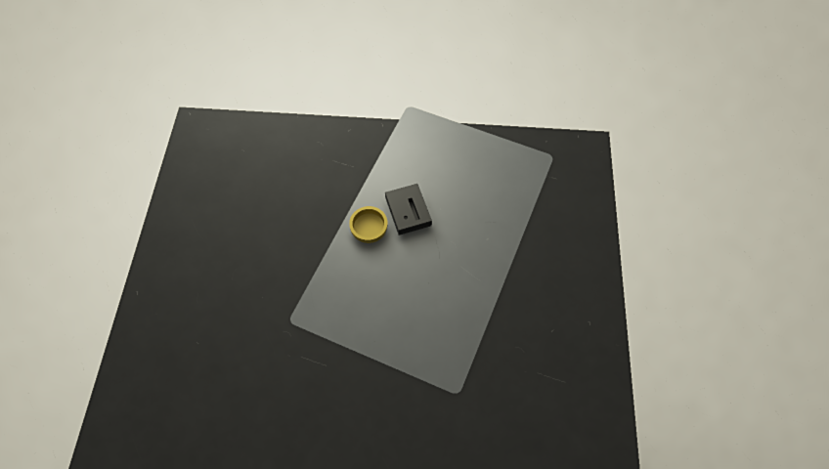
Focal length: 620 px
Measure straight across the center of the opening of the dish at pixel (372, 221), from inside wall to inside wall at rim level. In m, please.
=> 0.049
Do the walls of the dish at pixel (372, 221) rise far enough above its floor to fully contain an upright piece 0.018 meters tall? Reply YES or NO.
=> NO
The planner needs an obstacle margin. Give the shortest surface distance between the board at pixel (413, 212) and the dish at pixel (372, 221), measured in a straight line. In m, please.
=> 0.010
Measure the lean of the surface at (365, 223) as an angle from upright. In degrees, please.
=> 90
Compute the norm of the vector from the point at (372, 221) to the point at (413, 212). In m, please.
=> 0.063
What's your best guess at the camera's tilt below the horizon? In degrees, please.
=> 63
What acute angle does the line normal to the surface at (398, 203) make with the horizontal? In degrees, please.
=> 90
